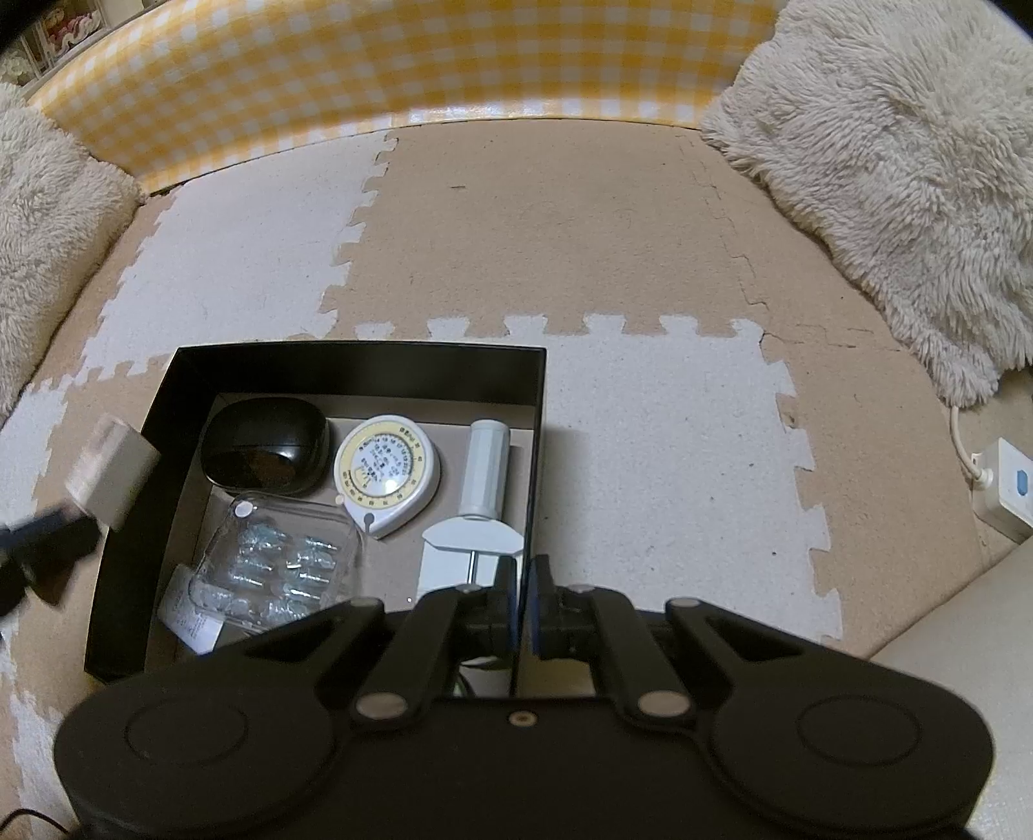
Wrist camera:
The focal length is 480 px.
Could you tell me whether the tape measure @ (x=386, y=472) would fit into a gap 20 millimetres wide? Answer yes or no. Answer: No
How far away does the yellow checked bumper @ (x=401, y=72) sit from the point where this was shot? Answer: 0.343 metres
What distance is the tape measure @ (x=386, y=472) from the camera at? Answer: 0.220 metres
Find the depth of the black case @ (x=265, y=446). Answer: 0.218 metres
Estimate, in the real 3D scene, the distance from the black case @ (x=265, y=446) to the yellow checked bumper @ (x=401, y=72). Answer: 0.381 metres
